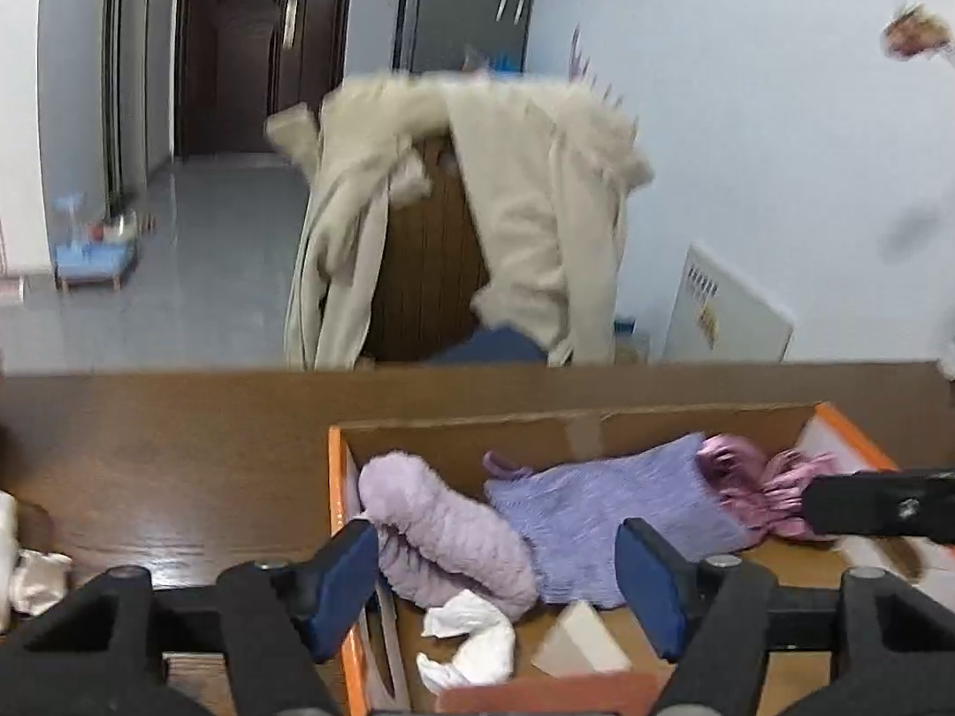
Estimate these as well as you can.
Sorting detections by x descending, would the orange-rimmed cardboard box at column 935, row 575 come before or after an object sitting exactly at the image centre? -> before
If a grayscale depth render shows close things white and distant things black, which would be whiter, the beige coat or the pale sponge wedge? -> the pale sponge wedge
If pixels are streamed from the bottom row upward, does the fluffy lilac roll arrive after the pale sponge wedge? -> yes
